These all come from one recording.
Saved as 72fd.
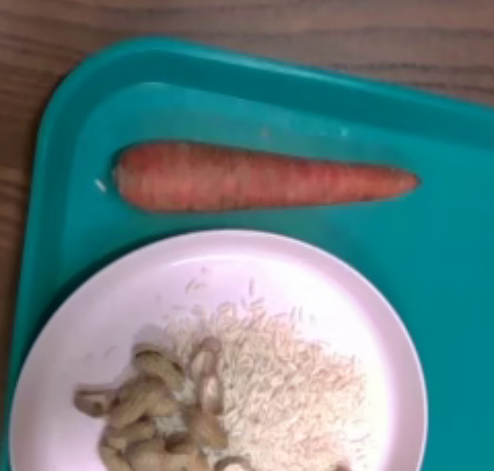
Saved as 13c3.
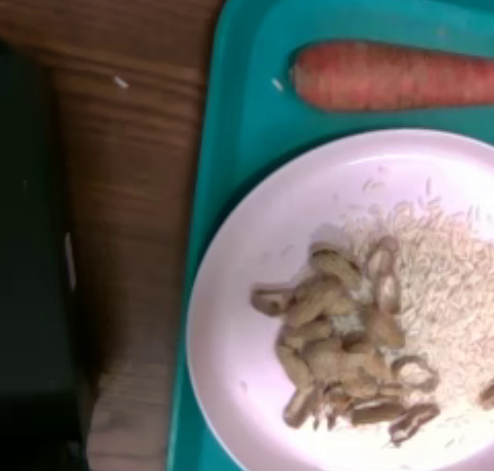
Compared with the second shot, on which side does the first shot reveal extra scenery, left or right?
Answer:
Right
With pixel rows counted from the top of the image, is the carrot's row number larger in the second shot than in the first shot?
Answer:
No
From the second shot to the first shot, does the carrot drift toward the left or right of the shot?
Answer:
Left
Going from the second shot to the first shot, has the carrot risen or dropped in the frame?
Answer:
Dropped
